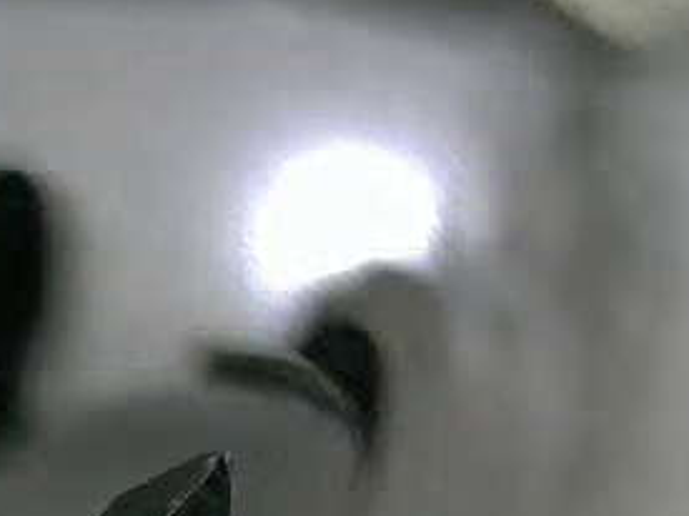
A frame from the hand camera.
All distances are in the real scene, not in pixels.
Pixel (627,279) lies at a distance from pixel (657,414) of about 8.7 centimetres.
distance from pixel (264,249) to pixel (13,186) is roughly 15.5 centimetres
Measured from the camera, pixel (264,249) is 61.4 centimetres away.
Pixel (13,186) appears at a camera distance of 63.5 centimetres.
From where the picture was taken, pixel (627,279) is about 60.3 centimetres away.
